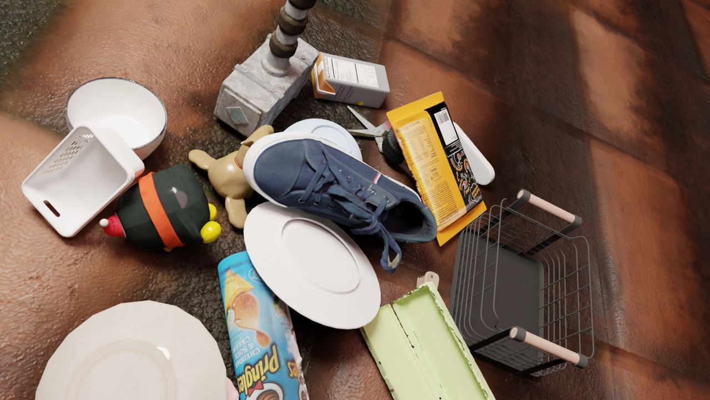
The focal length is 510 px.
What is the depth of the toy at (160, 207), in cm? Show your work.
Opposite edges: (99, 223), (219, 223)
True span ≈ 14.3 cm
Span in the image = 219 - 99 = 120 px
Depth = focal length * true span / span in the image = 510 * 14.3 / 120 = 60.8 cm
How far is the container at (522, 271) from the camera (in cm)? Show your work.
Opposite edges: (522, 189), (520, 375)
True span ≈ 27.4 cm
Span in the image = sqrt((522 - 520)^2 + (375 - 189)^2) = 186 px
Depth = focal length * true span / span in the image = 510 * 27.4 / 186 = 75.1 cm
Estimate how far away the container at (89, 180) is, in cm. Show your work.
Opposite edges: (40, 213), (121, 138)
True span ≈ 12.6 cm
Span in the image = sqrt((121 - 40)^2 + (213 - 138)^2) = 110 px
Depth = focal length * true span / span in the image = 510 * 12.6 / 110 = 58.4 cm
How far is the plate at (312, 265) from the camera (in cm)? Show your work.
Opposite edges: (254, 207), (369, 322)
True span ≈ 21.0 cm
Span in the image = sqrt((369 - 254)^2 + (322 - 207)^2) = 163 px
Depth = focal length * true span / span in the image = 510 * 21.0 / 163 = 65.7 cm
